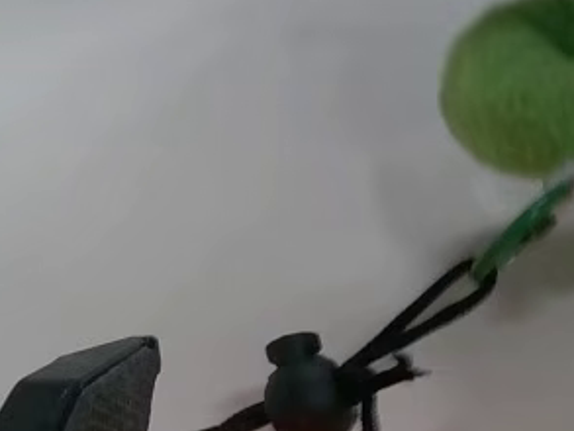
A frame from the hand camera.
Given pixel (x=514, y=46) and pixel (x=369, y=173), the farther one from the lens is pixel (x=369, y=173).
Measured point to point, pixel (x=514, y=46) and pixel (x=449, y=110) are 17 millimetres apart.
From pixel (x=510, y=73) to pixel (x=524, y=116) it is 11 millimetres.
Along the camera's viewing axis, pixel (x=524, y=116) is 140 millimetres out.
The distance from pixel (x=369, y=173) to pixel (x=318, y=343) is 65 millimetres.
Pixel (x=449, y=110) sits 156 millimetres from the camera.
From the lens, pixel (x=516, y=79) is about 144 millimetres away.
